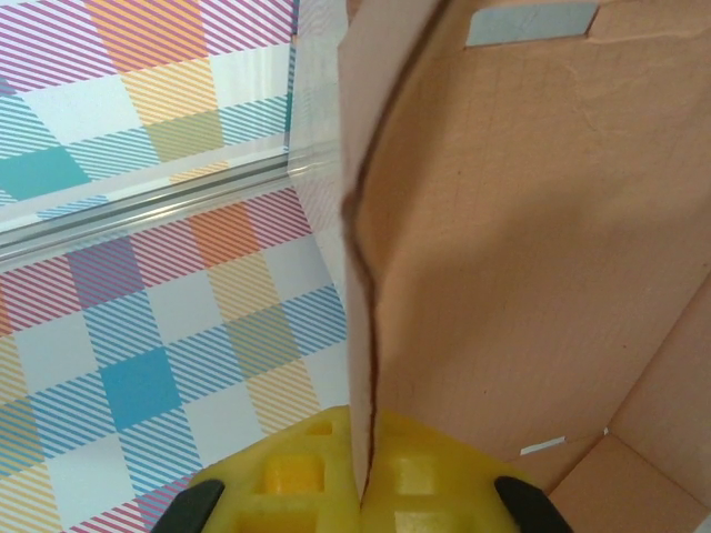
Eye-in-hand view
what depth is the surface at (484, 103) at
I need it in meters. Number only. 0.095
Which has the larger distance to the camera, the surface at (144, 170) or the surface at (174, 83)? surface at (144, 170)
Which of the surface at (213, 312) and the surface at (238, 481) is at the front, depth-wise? surface at (238, 481)
